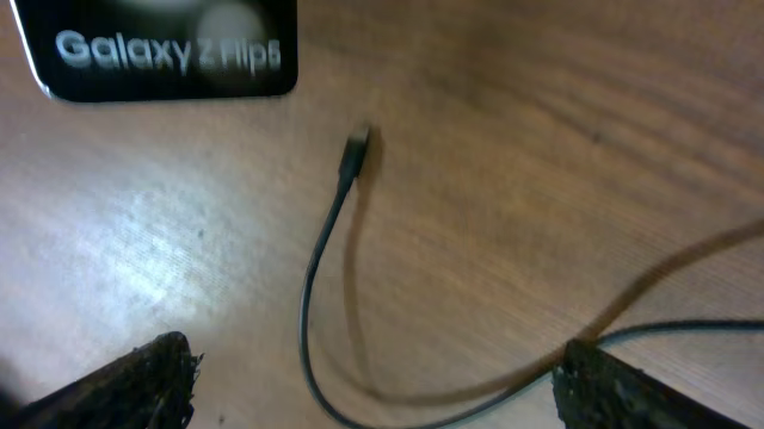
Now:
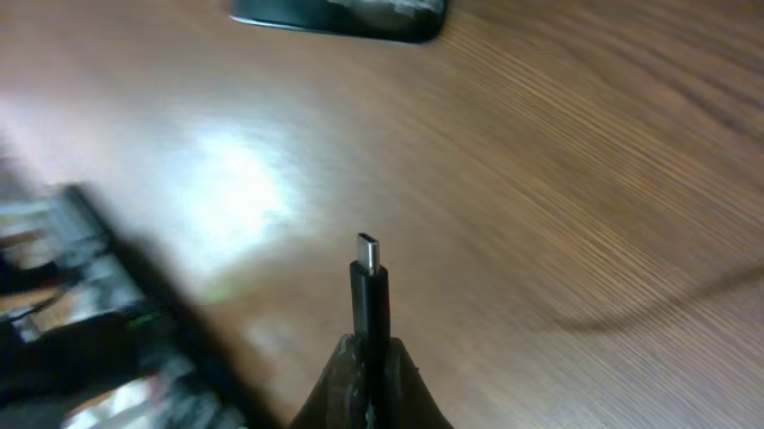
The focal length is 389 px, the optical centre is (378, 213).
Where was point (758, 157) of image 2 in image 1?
[629, 167]
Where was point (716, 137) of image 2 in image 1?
[589, 152]
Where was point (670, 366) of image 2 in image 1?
hidden
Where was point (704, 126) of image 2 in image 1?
[577, 143]
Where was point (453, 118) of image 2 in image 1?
[331, 168]
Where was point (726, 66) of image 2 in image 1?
[580, 82]
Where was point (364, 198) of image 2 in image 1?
[250, 270]
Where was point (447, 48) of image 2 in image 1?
[311, 94]
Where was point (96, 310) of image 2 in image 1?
out of view
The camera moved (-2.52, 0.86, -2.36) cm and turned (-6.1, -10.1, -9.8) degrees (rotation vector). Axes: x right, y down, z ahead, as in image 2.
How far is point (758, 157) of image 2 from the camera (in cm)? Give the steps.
Match in image 1: (629, 167)
Lens distortion: small
Without the rotation = (629, 167) rotated by (6.1, 10.1, 9.8) degrees = (753, 172)
Disparity in y = 172 - 157 = 15 px
Pixels from centre = 172 - 213 = -41 px
Depth = (focal length × move down - pixels from centre × move ahead) / disparity = (389 × 0.86 - (-41) × (-2.36)) / 15 = (334.54 - 96.76) / 15 = 237.78 / 15 = 15.9 cm
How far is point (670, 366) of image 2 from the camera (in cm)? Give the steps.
Match in image 1: hidden, so can't triangulate
Depth ≈ 17.9 cm
